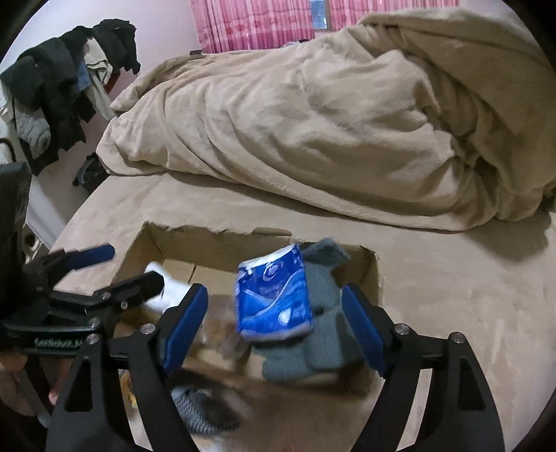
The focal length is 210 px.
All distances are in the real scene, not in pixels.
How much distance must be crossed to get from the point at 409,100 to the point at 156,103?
0.44 m

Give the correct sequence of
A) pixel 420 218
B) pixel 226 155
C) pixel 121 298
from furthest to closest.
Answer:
pixel 226 155
pixel 420 218
pixel 121 298

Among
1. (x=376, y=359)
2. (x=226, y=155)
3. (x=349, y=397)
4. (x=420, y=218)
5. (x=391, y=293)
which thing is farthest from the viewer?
(x=226, y=155)

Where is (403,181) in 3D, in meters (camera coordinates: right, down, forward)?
(0.156, -0.056, 0.222)

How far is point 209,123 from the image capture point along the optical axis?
0.30m

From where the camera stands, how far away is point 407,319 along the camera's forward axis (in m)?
0.18

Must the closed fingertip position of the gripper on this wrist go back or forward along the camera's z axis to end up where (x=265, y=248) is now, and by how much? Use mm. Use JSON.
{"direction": "forward", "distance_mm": 68}

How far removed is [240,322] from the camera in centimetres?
14.8

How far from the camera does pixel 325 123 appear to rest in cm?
22.9

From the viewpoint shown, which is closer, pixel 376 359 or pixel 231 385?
pixel 376 359

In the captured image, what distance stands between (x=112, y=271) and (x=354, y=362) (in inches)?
13.69

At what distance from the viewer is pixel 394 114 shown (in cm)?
18.6

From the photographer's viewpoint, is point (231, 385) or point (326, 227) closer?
point (231, 385)

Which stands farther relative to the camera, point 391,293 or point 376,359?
point 391,293

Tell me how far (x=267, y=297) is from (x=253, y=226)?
0.493 feet

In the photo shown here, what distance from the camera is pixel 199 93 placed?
309 mm

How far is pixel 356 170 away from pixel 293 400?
0.836 ft

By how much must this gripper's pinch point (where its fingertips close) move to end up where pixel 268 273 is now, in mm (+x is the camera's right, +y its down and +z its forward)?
(-6, 0, 40)

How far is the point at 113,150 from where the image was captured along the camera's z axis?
46.5 centimetres

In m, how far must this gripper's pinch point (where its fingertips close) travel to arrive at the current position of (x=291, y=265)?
0.04

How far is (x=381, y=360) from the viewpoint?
0.06m

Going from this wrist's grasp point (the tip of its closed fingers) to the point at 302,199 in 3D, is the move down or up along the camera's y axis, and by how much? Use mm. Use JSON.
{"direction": "up", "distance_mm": 75}

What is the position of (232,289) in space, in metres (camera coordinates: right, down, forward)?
(-0.046, 0.069, 0.228)

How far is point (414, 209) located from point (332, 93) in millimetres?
185

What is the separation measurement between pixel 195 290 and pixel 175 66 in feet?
2.25

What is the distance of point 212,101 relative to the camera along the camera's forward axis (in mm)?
296

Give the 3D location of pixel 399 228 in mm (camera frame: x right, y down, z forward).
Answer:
(174, 1, 262)
